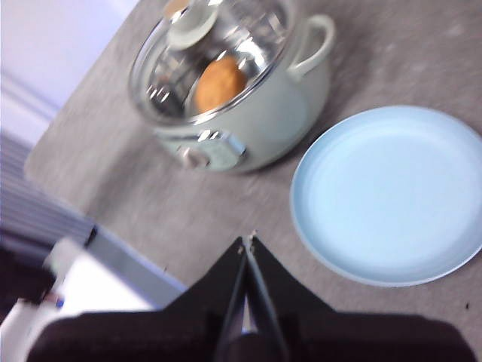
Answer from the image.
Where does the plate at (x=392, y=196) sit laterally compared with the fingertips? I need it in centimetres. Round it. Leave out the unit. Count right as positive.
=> 16
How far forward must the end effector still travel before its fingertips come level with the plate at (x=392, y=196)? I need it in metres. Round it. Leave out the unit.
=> 0.22
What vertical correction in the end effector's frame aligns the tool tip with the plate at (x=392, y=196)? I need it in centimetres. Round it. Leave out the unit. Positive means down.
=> 8
